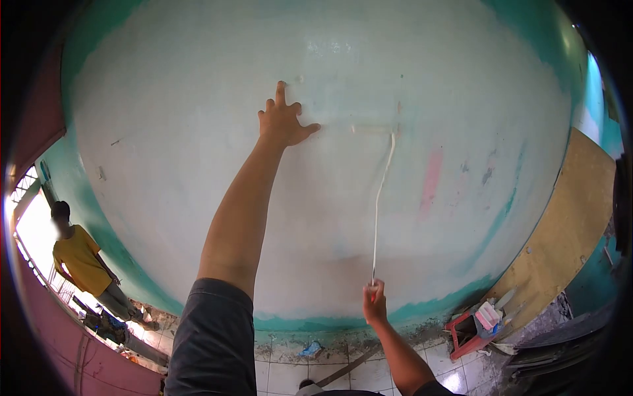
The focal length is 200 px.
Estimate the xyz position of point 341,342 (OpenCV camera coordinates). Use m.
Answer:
(0.162, 1.067, 1.303)

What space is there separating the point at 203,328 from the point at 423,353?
1742 millimetres

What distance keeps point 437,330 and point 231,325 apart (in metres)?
1.801

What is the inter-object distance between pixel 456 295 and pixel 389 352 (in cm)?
119.8

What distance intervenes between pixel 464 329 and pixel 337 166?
170.4 cm

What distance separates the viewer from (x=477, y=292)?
1255 millimetres

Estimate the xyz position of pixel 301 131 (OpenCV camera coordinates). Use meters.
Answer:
(-0.039, -0.151, 0.401)

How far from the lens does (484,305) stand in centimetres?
91.2

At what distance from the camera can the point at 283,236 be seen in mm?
734

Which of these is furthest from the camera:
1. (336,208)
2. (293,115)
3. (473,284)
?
(473,284)

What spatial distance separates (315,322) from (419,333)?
88.6 centimetres

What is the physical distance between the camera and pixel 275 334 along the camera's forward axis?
1354 millimetres

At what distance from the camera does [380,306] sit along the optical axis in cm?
52.3

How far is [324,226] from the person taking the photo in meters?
0.716

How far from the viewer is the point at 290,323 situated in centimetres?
125.2

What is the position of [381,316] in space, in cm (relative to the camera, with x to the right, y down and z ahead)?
(17.5, 32.1, 50.2)

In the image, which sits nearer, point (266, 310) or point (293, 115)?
point (293, 115)

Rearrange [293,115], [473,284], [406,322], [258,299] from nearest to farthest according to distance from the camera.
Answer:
[293,115], [258,299], [473,284], [406,322]

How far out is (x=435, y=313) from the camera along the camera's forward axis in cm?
134.3

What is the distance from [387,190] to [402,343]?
464 mm

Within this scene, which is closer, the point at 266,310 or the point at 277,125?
the point at 277,125

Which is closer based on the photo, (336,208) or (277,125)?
(277,125)

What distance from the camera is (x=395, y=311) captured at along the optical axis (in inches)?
46.54
